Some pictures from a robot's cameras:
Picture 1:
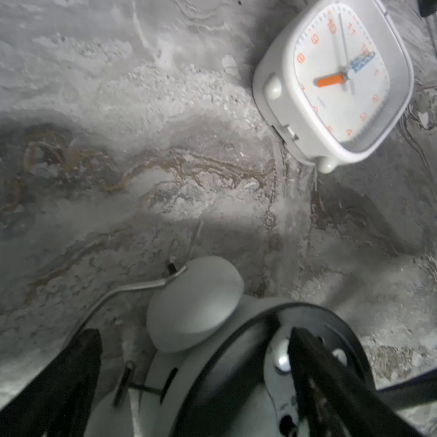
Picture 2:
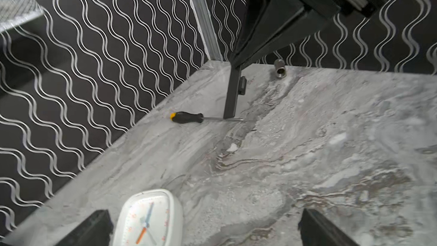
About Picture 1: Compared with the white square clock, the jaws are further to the left in the image.
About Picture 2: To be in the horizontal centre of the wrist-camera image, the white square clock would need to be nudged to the right.
